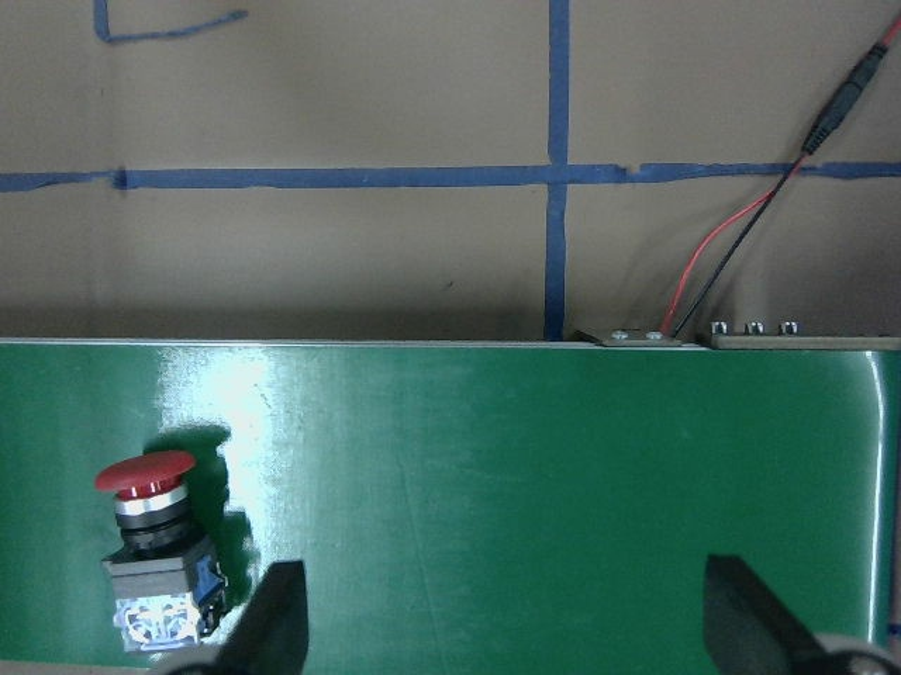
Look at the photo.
Judging by the image, how wide do you think the red button near (142, 477) is?
0.019 m

